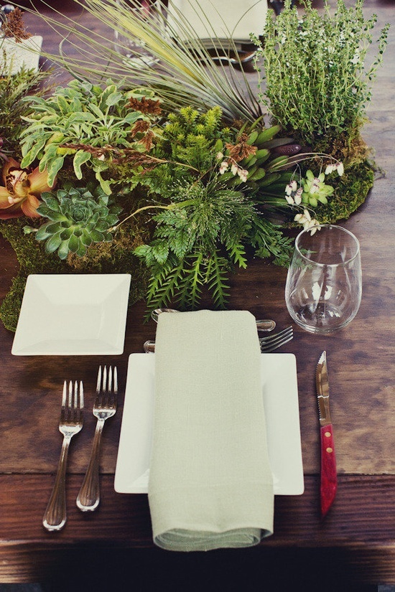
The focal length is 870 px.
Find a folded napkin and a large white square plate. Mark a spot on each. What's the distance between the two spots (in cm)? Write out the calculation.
Folded napkin: at (208, 433), depth ~ 107.6 cm
Large white square plate: at (273, 414), depth ~ 113.2 cm
Difference in the image plane ~ 8.7 cm
Depth difference = 113.2 - 107.6 = 5.6 cm
Distance = sqrt(difference in the image plane**2 + depth difference**2) = sqrt(8.7**2 + 5.6**2) = 10.3 cm
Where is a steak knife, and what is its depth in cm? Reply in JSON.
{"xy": [325, 438], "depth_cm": 112.4}
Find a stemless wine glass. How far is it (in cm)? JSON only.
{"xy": [324, 279], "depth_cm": 119.2}
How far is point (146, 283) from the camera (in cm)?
130.5
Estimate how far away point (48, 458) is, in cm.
113.2
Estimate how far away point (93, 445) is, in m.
1.130
